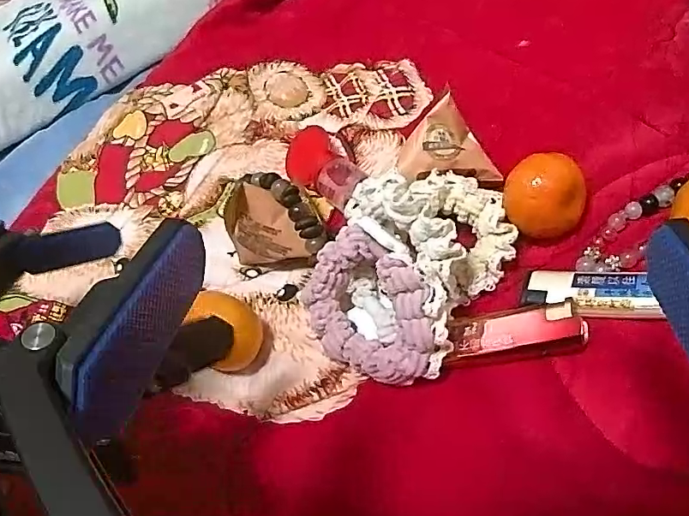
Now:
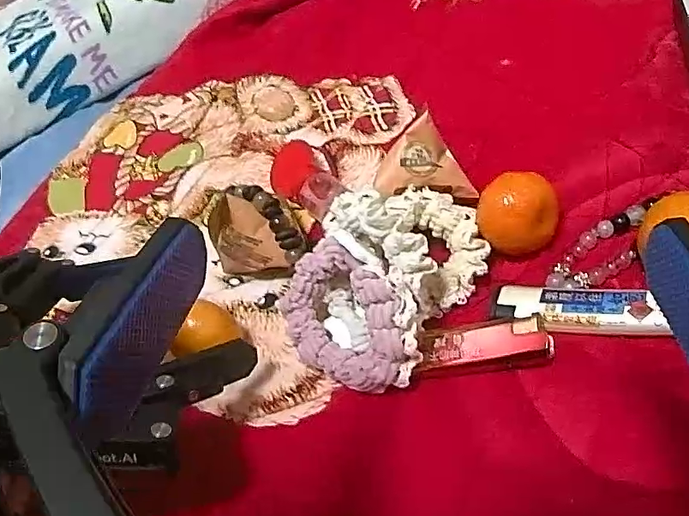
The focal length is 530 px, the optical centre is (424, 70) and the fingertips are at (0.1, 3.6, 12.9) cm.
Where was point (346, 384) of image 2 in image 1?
[373, 376]
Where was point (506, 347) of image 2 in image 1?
[540, 334]
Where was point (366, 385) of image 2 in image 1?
[394, 377]
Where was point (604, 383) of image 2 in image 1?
[639, 368]
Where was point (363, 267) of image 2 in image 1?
[390, 255]
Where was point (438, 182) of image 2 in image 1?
[462, 166]
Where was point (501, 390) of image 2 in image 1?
[535, 379]
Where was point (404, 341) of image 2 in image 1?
[435, 331]
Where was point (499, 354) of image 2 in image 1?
[532, 341]
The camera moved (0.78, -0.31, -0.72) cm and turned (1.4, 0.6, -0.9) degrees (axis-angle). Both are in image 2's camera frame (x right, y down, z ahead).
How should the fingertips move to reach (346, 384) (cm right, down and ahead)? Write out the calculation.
Same point in image 1: (373, 376)
Lens distortion: too large to triangulate
Depth by eye ≈ 18.6 cm
Right of the camera ≈ -3.2 cm
Down from the camera ≈ 12.7 cm
Offset = (right, down, depth) - fingertips = (-3.2, 12.7, 18.6) - (0.1, 3.6, 12.9) = (-3.3, 9.1, 5.7) cm
Between the fingers? no
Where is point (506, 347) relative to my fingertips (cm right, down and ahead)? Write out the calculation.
Same point in image 1: (540, 334)
Lens distortion: too large to triangulate
Depth by eye ≈ 18.0 cm
Right of the camera ≈ 3.2 cm
Down from the camera ≈ 10.6 cm
Offset = (right, down, depth) - fingertips = (3.2, 10.6, 18.0) - (0.1, 3.6, 12.9) = (3.1, 7.0, 5.1) cm
Between the fingers? no
